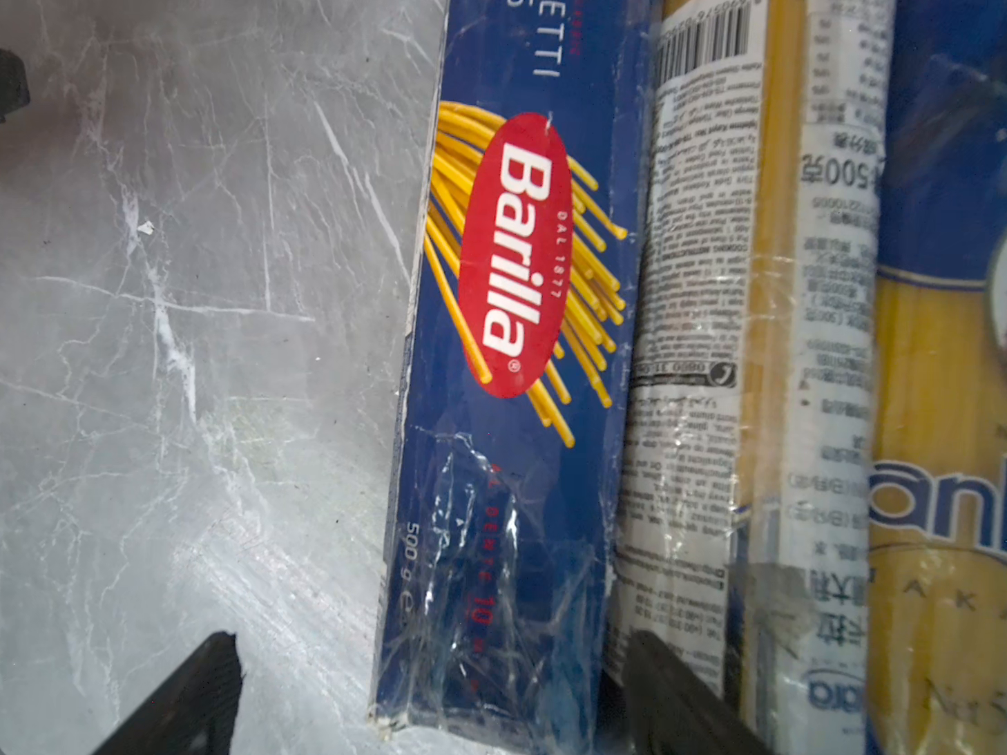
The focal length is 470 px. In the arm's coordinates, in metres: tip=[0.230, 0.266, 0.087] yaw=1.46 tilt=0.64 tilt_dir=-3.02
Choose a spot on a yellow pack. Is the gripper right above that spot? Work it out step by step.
Yellow pack: pixel (976, 669)
Where the gripper would land: (455, 605)
Error right in the picture ≈ 0.129 m
Error up in the picture ≈ -0.012 m
Picture right, in the arm's axes = (cos(yaw), sin(yaw)) = (cos(1.46), sin(1.46)) = (0.111, 0.994)
Picture up, in the arm's axes = (-sin(yaw), cos(yaw)) = (-0.994, 0.111)
Move = error right × picture right + error up × picture up = 0.129 × (0.111, 0.994) + (-0.012) × (-0.994, 0.111) = (0.026, 0.127) m
Target = tip + move = (0.230, 0.266) + (0.026, 0.127) = (0.256, 0.393) m
Length of the move = √(0.026² + 0.127²) = 0.130 m
Lined up (within 0.02 m)? 0.130 ≥ 0.02, so no
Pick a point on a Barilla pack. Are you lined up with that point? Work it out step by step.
Barilla pack: pixel (516, 361)
Where the gripper would land: (455, 605)
Error right in the picture ≈ 0.019 m
Error up in the picture ≈ 0.064 m
Picture right, in the arm's axes = (cos(yaw), sin(yaw)) = (cos(1.46), sin(1.46)) = (0.111, 0.994)
Picture up, in the arm's axes = (-sin(yaw), cos(yaw)) = (-0.994, 0.111)
Move = error right × picture right + error up × picture up = 0.019 × (0.111, 0.994) + 0.064 × (-0.994, 0.111) = (-0.062, 0.026) m
Target = tip + move = (0.230, 0.266) + (-0.062, 0.026) = (0.168, 0.292) m
Length of the move = √((-0.062)² + 0.026²) = 0.067 m
Lined up (within 0.02 m)? 0.067 ≥ 0.02, so no
